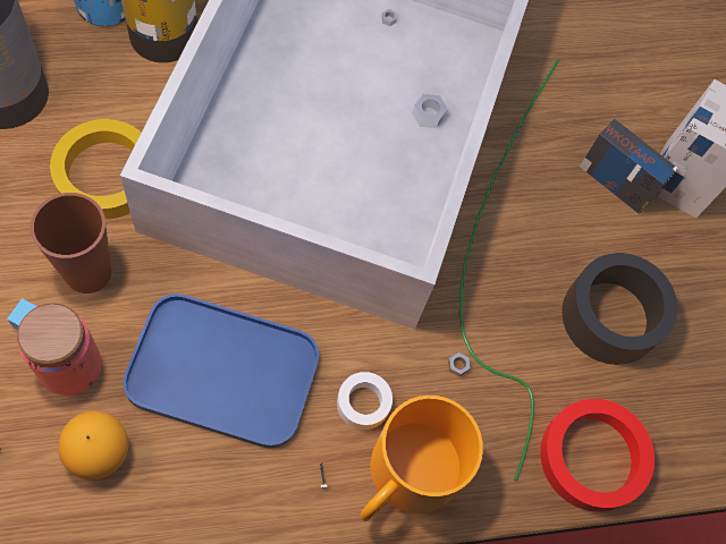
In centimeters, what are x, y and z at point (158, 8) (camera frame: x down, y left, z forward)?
(-26.7, 20.8, 97.0)

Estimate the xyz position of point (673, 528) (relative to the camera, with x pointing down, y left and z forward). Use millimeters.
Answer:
(467, -564, 1738)

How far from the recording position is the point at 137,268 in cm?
95.9

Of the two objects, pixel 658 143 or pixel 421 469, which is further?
pixel 658 143

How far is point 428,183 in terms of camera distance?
102.6 cm

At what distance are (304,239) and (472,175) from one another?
261mm

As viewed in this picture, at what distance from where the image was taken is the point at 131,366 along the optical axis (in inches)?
35.71

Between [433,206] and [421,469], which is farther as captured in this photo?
[433,206]

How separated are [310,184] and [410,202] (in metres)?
0.107

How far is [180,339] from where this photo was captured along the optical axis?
93.1 cm

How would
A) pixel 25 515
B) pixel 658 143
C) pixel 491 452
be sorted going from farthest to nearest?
1. pixel 658 143
2. pixel 491 452
3. pixel 25 515

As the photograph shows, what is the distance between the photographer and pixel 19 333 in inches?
32.27

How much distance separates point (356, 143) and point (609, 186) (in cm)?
27.9

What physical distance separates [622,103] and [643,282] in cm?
23.8

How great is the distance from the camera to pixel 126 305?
3.091 feet

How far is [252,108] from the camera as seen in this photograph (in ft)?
3.414

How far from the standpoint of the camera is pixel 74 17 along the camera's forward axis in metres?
1.067
